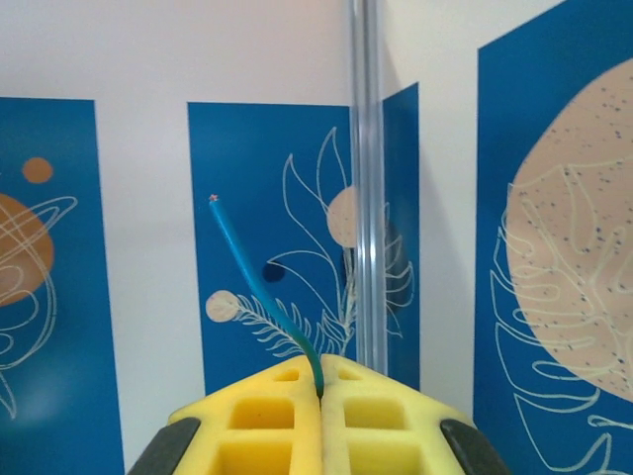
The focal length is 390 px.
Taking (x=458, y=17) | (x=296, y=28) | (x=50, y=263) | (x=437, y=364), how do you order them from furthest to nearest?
(x=296, y=28)
(x=50, y=263)
(x=437, y=364)
(x=458, y=17)

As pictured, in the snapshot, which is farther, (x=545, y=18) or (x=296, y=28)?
(x=296, y=28)

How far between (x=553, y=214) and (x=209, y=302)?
467 millimetres

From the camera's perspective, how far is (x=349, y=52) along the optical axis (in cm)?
61.8

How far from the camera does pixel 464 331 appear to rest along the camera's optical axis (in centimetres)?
44.1

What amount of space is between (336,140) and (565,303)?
16.30 inches

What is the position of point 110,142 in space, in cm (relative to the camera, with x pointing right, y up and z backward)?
(-28.8, 13.5, -54.4)

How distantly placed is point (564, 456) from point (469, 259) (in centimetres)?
19.5

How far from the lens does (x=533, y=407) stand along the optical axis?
35.0 cm

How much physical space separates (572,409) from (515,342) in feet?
0.230

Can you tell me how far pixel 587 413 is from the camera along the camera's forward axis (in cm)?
29.9

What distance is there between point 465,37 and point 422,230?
0.230 metres

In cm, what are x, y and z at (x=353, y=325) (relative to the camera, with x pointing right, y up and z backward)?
(6.6, -14.8, -65.9)

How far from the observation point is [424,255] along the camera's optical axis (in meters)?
0.512

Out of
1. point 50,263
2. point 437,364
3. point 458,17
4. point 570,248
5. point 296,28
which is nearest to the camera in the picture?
point 570,248

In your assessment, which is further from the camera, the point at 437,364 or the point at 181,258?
the point at 181,258

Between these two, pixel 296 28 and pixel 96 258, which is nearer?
pixel 96 258

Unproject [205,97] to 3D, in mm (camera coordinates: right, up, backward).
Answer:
(-162, 207, -572)

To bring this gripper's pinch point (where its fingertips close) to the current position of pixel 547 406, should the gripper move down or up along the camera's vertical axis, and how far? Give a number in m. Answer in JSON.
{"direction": "down", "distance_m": 0.113}

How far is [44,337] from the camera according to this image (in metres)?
0.539

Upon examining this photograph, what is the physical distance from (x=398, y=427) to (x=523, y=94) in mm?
363

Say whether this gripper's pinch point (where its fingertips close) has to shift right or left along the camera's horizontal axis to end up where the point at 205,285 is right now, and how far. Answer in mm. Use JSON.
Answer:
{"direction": "left", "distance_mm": 167}

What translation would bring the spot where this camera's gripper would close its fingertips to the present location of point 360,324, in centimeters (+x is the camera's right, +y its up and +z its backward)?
(7.6, -11.1, -55.8)

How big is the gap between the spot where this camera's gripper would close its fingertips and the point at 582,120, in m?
0.310

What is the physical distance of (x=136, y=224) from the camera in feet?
1.838

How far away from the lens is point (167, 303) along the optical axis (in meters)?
0.579

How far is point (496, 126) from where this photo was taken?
380mm
